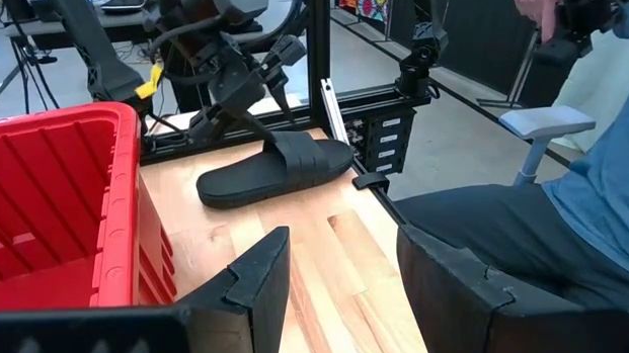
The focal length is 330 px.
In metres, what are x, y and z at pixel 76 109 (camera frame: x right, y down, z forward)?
(-0.251, -0.071, 0.343)

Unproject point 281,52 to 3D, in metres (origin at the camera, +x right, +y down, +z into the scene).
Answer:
(-0.040, -0.150, 0.395)

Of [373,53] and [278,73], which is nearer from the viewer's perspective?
[278,73]

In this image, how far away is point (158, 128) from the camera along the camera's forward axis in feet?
2.177

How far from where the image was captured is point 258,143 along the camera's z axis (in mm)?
656

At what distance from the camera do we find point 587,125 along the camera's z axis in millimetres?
640

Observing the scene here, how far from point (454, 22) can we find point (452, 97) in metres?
0.726

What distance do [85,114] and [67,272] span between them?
21.6 cm

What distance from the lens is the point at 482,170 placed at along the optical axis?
1.971m

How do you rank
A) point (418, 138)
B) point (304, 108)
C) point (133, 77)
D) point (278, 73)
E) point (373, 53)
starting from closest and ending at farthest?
point (278, 73), point (133, 77), point (304, 108), point (418, 138), point (373, 53)

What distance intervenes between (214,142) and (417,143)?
5.940 feet

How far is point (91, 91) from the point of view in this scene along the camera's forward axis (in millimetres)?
507

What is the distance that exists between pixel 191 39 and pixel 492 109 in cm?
269.0

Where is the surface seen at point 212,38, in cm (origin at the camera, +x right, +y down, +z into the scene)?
(-11.1, -15.0, 35.6)

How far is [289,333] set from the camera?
0.362 meters

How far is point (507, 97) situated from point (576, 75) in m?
0.455

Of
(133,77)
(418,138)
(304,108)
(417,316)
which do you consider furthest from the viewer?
(418,138)

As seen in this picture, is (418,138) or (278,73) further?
(418,138)

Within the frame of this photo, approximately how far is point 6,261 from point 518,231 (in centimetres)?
75.8

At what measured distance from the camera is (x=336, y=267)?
1.412ft

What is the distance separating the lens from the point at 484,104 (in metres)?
2.591

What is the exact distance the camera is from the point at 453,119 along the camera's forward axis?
2437 millimetres

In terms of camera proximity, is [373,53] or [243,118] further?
[373,53]
